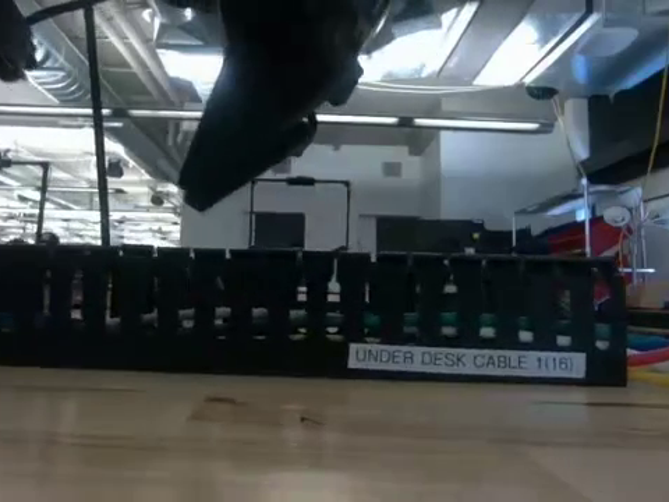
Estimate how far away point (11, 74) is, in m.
0.255
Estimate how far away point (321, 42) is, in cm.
17.1
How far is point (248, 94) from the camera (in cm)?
18.7
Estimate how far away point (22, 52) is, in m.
0.260
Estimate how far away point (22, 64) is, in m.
0.268
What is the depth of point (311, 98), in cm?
18.3
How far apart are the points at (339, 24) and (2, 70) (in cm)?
20.2
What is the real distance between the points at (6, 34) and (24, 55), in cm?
2.1
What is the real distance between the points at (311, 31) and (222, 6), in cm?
3.7
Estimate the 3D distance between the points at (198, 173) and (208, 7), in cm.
11.0
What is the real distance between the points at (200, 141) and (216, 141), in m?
0.007
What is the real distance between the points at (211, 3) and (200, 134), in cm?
9.6
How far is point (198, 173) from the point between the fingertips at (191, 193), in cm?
2.0
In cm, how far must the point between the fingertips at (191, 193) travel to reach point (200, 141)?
2.8
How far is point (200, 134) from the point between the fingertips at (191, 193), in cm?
3.0
